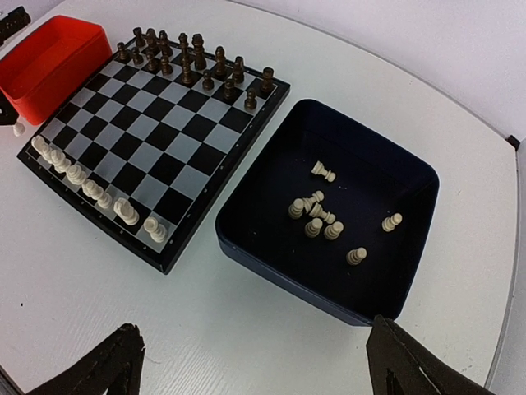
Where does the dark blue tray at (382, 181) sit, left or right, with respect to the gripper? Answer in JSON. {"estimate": "right"}
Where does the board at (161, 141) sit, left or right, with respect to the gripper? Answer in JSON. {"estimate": "left"}
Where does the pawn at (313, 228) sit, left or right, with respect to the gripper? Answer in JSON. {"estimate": "right"}
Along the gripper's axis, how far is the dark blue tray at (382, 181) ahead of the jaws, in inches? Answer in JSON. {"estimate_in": 9.4}
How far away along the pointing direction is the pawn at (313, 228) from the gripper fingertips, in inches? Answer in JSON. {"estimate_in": 6.7}
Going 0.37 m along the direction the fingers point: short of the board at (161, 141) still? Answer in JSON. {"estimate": false}
